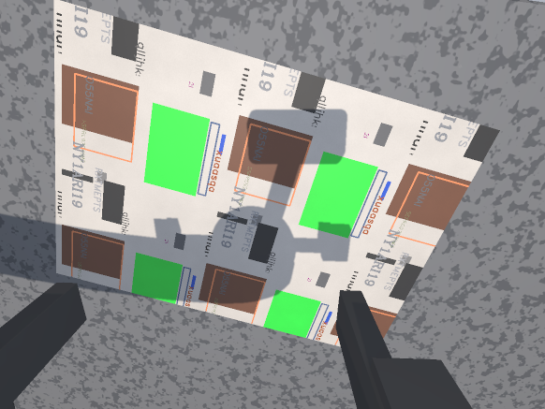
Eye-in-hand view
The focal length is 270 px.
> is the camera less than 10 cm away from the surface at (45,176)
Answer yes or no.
No.
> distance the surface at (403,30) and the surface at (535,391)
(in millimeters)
341 mm.
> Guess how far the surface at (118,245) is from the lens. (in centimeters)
22.7 cm.
